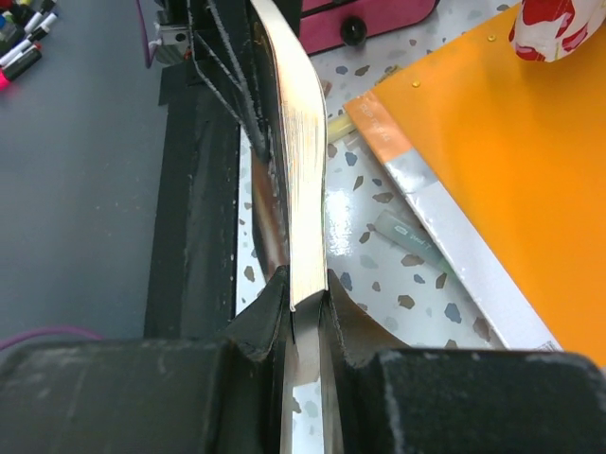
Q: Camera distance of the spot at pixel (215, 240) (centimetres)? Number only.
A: 43.2
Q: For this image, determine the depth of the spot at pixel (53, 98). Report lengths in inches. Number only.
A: 24.1
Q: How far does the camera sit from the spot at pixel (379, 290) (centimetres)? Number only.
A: 36.0
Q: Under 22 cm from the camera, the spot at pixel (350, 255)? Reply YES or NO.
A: NO
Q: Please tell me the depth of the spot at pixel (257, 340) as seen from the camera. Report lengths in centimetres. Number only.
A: 7.8
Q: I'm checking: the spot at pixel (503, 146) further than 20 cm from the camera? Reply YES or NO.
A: YES
